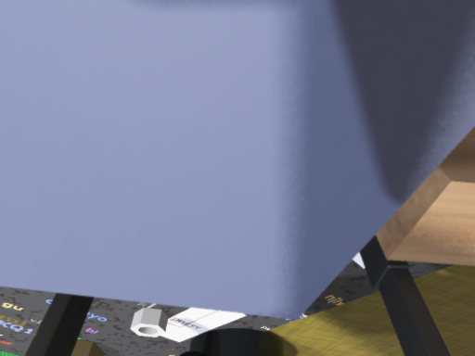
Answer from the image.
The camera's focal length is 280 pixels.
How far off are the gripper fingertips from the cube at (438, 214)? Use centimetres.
6.9 centimetres
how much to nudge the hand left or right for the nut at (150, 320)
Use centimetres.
Left 5.5 centimetres
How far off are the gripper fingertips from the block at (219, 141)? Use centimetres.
9.1 centimetres
